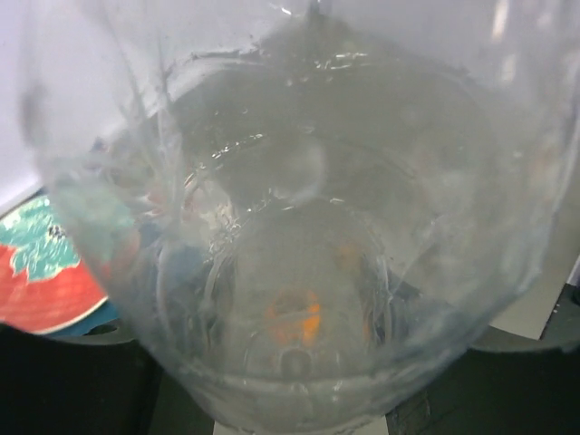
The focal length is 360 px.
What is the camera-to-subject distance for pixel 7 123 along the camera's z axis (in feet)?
1.687

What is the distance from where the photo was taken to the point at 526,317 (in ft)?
1.488

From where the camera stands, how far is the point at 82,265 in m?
0.480

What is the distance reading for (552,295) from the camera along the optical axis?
0.468 metres

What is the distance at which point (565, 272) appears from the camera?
0.485m

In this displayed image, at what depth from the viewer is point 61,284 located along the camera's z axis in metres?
0.469

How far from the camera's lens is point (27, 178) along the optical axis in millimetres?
576

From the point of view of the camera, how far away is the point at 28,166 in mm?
568

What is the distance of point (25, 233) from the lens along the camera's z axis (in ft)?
1.658
